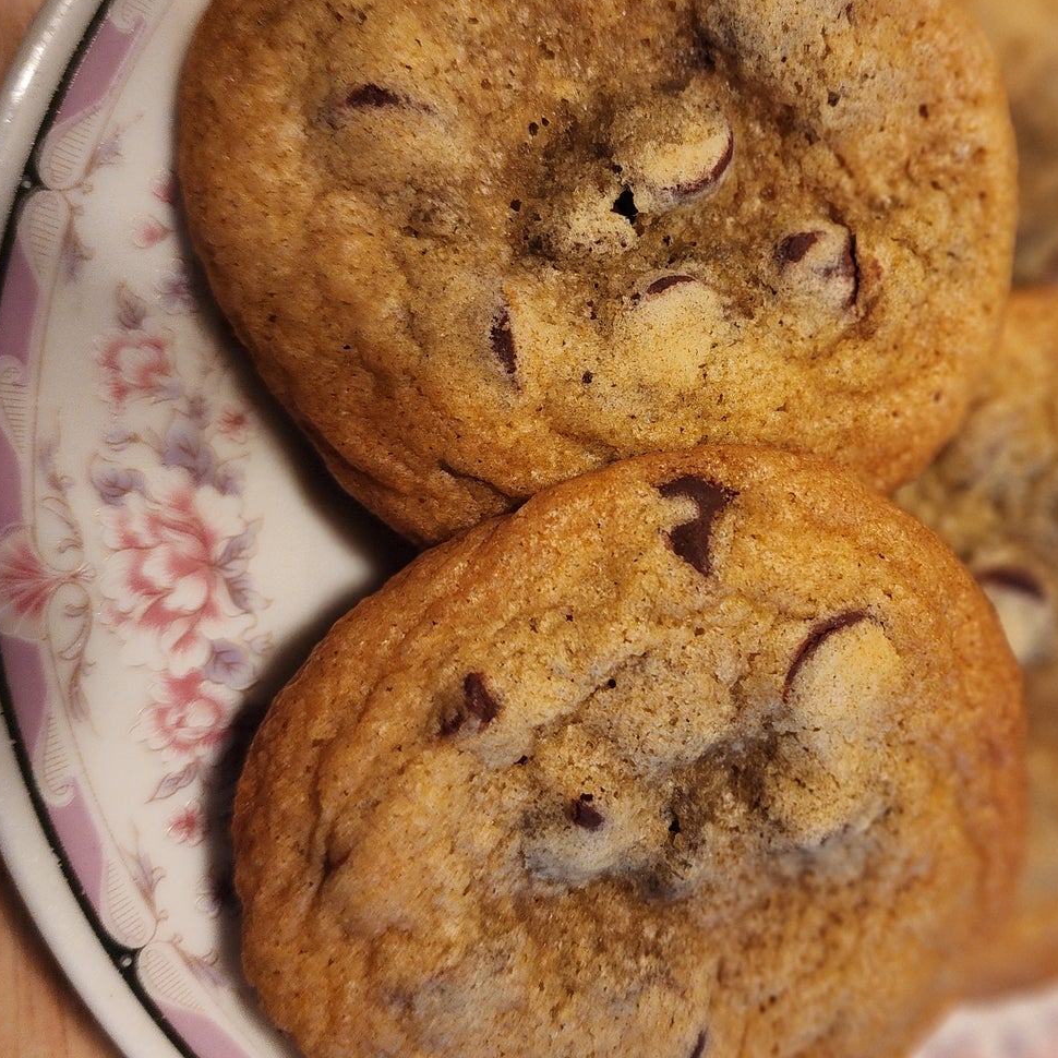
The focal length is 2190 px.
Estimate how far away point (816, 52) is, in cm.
23.1
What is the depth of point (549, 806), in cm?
22.7
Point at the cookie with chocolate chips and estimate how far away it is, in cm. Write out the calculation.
Position in the image: (597, 141)
Edges: (187, 84), (1012, 197)
Size in pixels = √((1012 − 187)² + (197 − 84)²) = 833 px
True size ≈ 8.7 cm
Distance from the camera = focal length × true size / size in pixels = 2190 × 8.7 / 833 = 22.9 cm
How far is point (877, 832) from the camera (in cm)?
23.7
